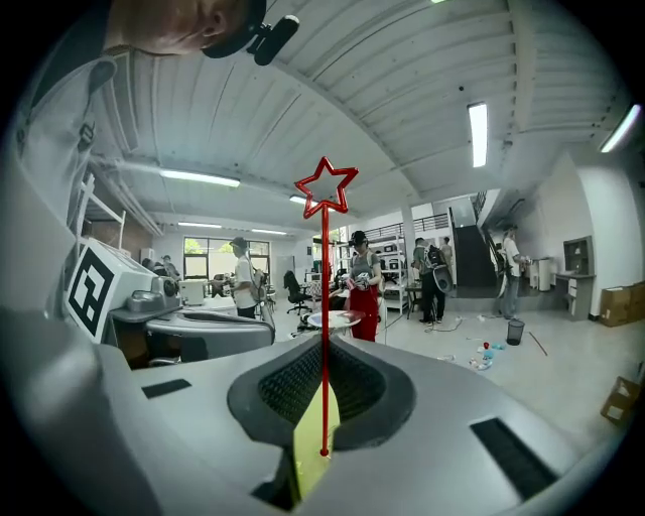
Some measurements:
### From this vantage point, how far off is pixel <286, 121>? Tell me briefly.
About 4.9ft.

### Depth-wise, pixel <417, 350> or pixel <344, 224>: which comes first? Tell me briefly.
Should be pixel <417, 350>.

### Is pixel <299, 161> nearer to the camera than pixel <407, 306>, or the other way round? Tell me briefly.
Pixel <299, 161>, it seems.

